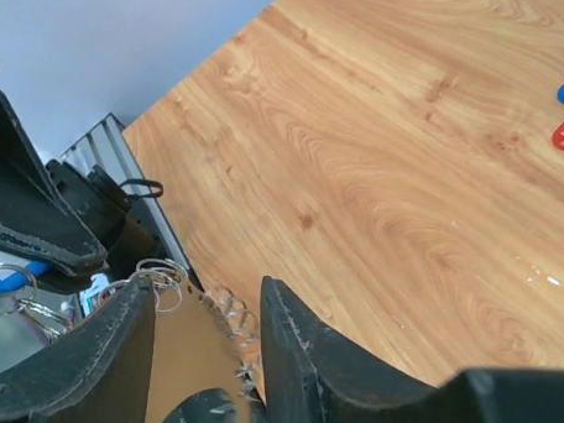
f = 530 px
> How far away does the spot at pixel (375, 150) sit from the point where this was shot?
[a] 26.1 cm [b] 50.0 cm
[b]
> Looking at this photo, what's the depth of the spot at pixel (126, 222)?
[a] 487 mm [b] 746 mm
[a]
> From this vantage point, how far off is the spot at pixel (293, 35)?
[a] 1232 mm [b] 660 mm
[b]
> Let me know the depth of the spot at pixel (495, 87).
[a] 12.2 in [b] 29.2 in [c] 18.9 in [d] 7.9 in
[c]
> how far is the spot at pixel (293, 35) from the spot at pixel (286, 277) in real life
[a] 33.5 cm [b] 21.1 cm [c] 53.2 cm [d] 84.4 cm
[a]
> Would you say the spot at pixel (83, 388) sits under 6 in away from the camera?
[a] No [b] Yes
[b]
